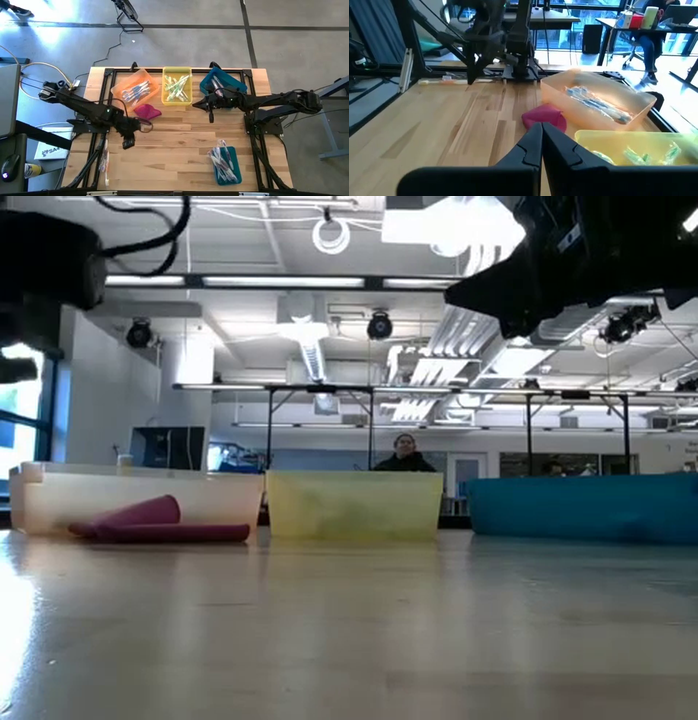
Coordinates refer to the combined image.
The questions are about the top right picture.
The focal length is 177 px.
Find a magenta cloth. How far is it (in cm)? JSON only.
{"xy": [543, 117], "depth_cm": 43.5}
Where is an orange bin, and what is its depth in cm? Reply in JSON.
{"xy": [597, 101], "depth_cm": 50.9}
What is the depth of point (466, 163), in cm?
33.6
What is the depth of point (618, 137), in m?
0.330
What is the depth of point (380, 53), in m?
2.580
